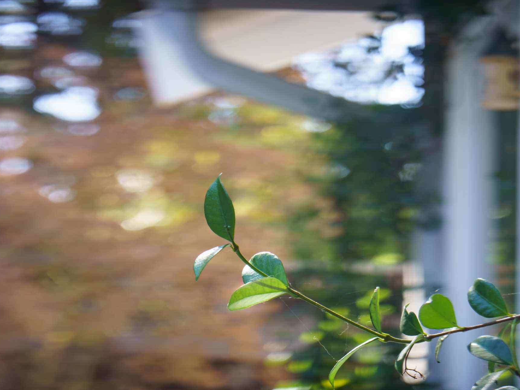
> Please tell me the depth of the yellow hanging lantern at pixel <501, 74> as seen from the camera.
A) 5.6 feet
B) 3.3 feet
A
